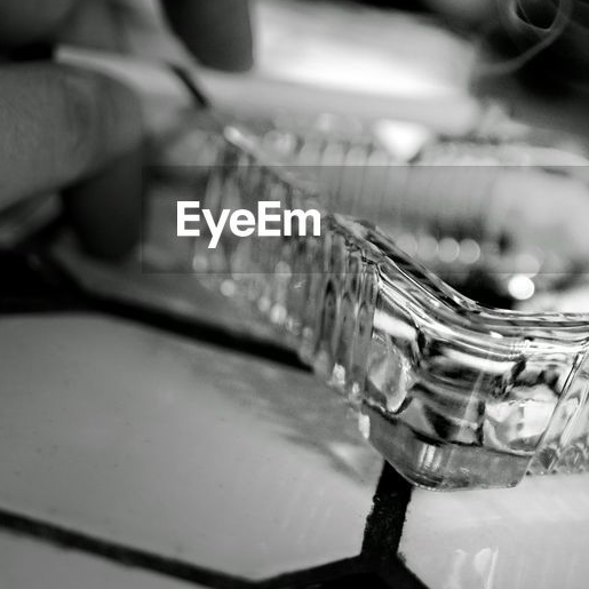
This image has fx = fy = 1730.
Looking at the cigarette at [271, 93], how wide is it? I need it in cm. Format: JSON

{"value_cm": 0.7}

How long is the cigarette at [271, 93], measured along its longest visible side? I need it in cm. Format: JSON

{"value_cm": 8.0}

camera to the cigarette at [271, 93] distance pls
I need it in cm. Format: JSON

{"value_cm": 32.7}

